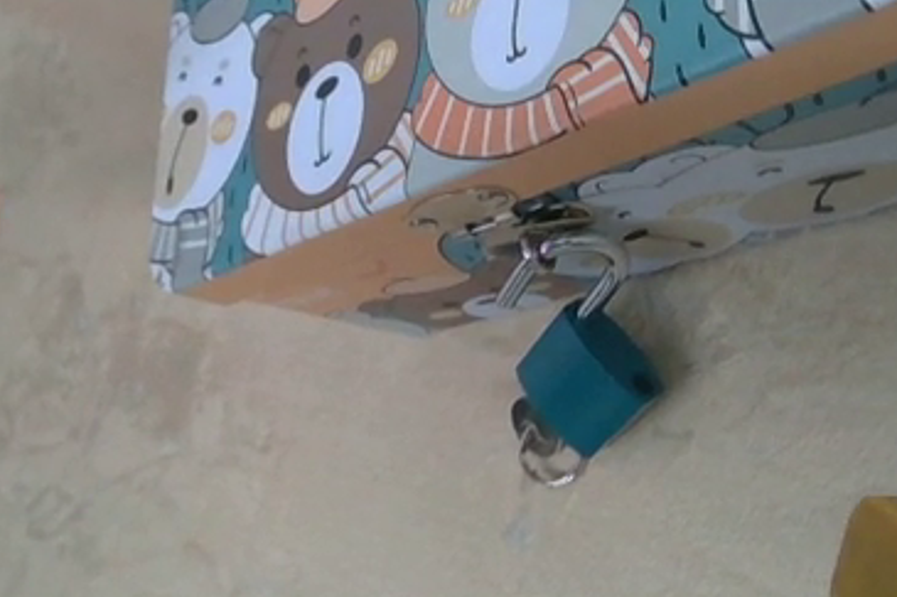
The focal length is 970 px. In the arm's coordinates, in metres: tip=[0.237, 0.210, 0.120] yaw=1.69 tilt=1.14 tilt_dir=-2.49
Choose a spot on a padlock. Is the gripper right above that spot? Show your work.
Padlock: at (586, 379)
Going straight down, the gripper lands at: (870, 583)
Offset right in the image ≈ -0.038 m
Offset up in the image ≈ 0.038 m
Image right, in the arm's axes = (cos(yaw), sin(yaw)) = (cos(1.69), sin(1.69)) = (-0.119, 0.993)
Image up, in the arm's axes = (-sin(yaw), cos(yaw)) = (-0.993, -0.119)
Move = offset right · image right + offset up · image up = -0.038 · (-0.119, 0.993) + 0.038 · (-0.993, -0.119) = (-0.033, -0.042) m
Goal = tip + move = (0.237, 0.210) + (-0.033, -0.042) = (0.204, 0.168) m
Distance to move = √((-0.033)² + (-0.042)²) = 0.053 m
Lined up (within 0.02 m)? 0.053 ≥ 0.02, so no
